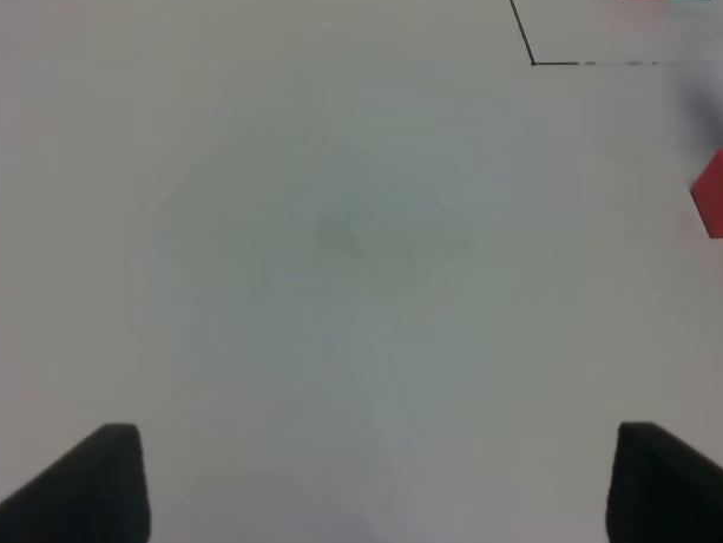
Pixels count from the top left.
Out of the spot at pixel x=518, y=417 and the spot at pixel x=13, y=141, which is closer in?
The spot at pixel x=518, y=417 sits closer.
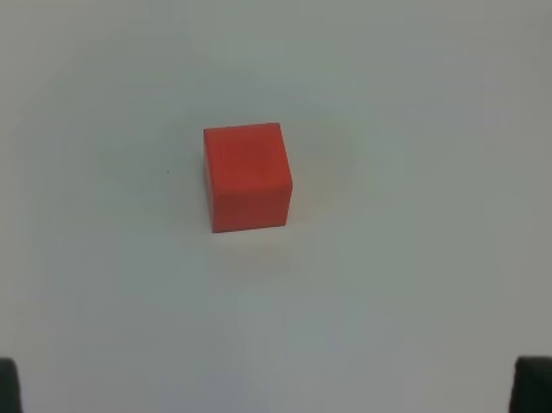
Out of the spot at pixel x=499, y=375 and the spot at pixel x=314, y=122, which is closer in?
The spot at pixel x=499, y=375 sits closer.
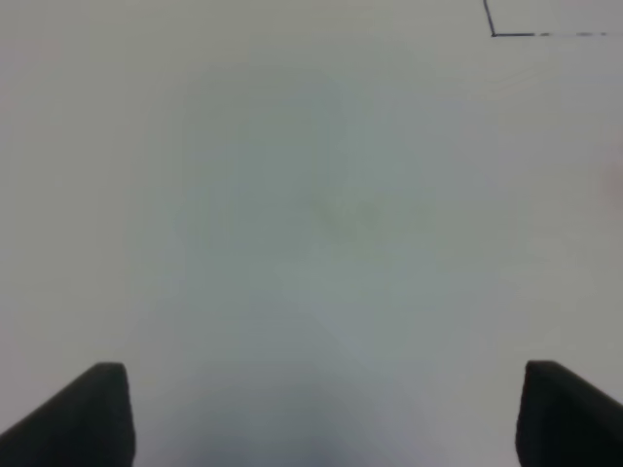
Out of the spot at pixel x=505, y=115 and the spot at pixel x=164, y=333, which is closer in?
The spot at pixel x=164, y=333 sits closer.
